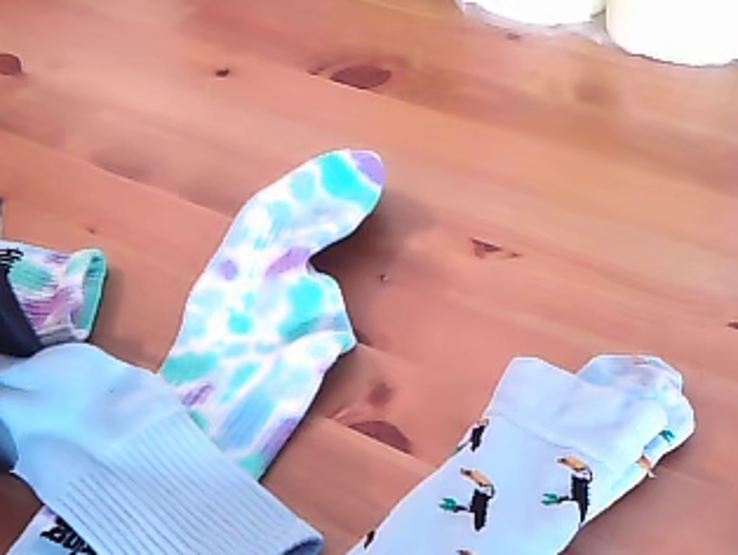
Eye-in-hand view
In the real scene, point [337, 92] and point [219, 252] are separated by 19.1 centimetres, point to point.
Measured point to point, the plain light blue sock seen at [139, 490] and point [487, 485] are 14.3 centimetres apart.
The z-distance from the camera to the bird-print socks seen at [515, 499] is 39.8 centimetres.
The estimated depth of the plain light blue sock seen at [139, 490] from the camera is 43.6 centimetres.
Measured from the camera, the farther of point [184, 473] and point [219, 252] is point [219, 252].
